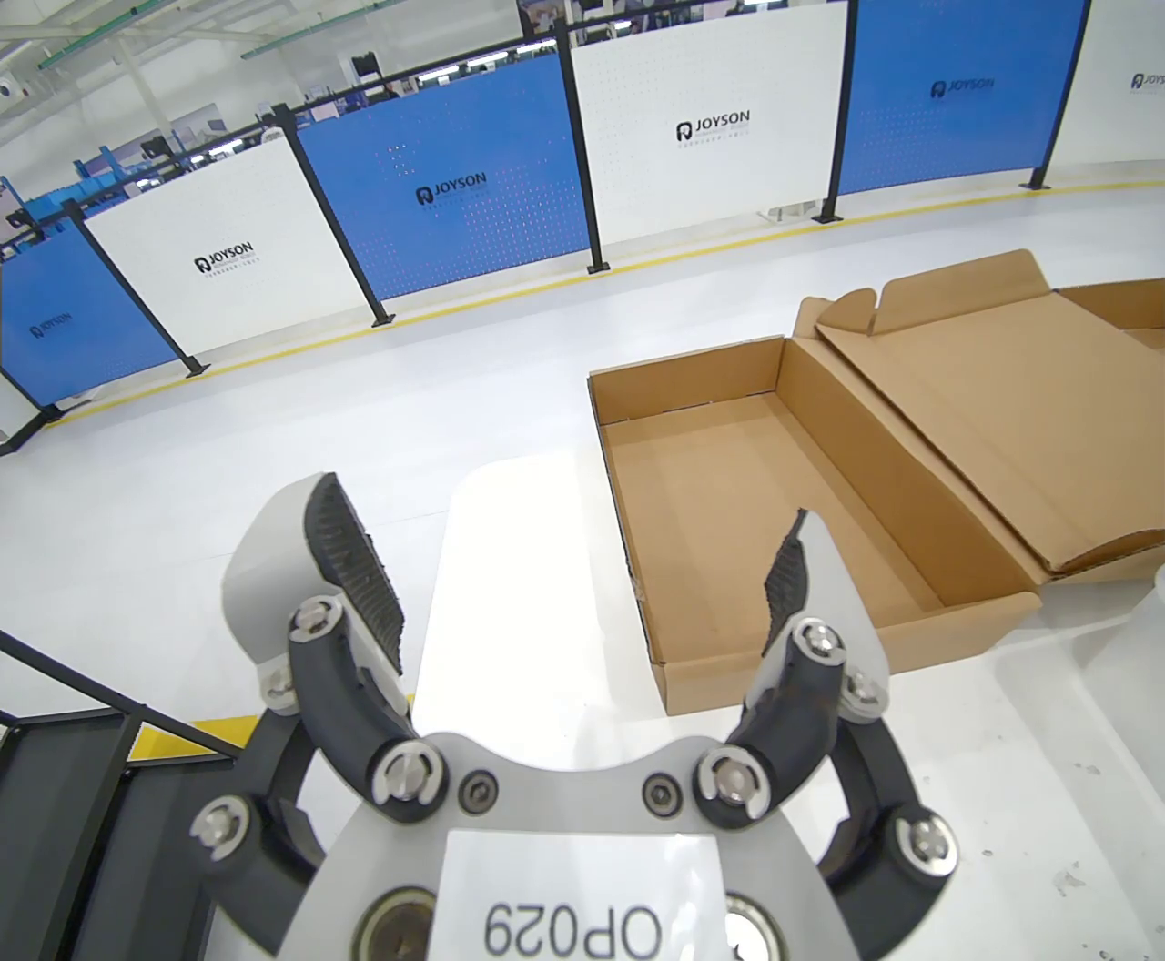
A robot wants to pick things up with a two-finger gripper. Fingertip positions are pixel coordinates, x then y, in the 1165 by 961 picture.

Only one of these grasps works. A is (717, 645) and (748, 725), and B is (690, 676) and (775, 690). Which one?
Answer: A

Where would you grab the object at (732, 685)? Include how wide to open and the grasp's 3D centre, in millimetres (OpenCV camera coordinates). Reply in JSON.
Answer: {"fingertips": [[624, 686], [779, 683]], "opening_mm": 86, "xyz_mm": [78, 112, 246]}

